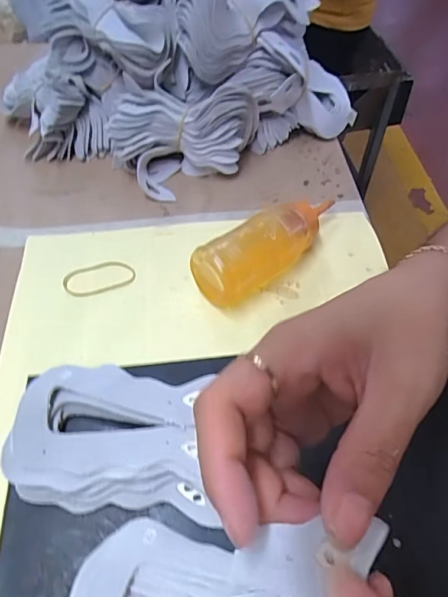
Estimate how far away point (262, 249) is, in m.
0.358
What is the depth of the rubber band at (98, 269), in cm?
38.9
